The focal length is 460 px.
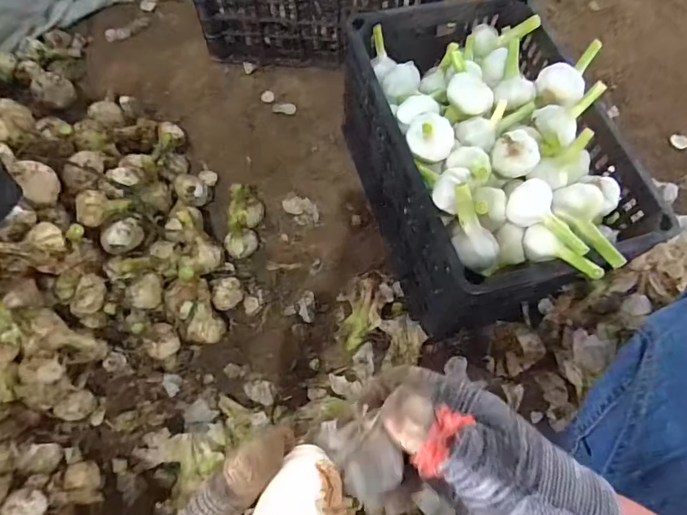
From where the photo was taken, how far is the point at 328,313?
2.371 feet

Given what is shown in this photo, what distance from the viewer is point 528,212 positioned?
1.707 ft

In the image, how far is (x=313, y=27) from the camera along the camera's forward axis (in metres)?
0.82

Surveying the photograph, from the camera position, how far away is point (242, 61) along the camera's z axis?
34.91 inches

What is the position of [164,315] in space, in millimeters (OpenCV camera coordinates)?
(-259, 85, 691)

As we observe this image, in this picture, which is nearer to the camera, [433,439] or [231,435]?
[433,439]

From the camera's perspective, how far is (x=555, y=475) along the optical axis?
0.21 metres

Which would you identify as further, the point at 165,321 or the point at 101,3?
the point at 101,3

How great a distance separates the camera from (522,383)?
67.8 cm

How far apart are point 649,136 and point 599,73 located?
0.17 metres

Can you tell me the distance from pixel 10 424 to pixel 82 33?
0.73m

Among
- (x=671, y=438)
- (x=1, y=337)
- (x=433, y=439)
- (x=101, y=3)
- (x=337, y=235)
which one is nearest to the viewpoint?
(x=433, y=439)

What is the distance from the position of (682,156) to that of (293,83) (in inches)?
30.53

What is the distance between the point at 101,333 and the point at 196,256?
17.0 cm

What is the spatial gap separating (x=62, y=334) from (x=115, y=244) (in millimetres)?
134

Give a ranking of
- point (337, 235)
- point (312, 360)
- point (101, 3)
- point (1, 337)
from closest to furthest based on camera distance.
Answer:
point (1, 337), point (312, 360), point (337, 235), point (101, 3)

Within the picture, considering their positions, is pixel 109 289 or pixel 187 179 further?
pixel 187 179

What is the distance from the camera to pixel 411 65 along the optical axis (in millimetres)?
681

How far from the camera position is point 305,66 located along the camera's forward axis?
2.924 ft

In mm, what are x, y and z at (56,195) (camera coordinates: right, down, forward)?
(-370, -80, 622)

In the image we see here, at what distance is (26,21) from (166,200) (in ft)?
1.50

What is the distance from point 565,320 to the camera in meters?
0.69

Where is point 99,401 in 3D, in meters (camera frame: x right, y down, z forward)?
(-0.332, 0.196, 0.657)
